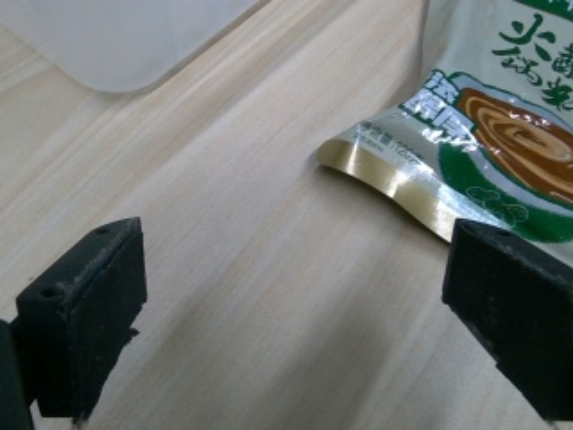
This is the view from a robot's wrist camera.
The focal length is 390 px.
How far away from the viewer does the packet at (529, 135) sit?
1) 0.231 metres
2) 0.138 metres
2)

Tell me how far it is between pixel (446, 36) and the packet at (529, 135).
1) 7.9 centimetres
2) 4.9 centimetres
2)

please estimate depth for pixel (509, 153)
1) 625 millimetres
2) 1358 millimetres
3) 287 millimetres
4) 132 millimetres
4)

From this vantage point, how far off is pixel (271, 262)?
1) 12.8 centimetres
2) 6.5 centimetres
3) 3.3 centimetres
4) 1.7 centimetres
1)

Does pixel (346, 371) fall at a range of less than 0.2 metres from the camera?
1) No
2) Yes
2)

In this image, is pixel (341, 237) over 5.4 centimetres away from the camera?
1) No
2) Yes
2)

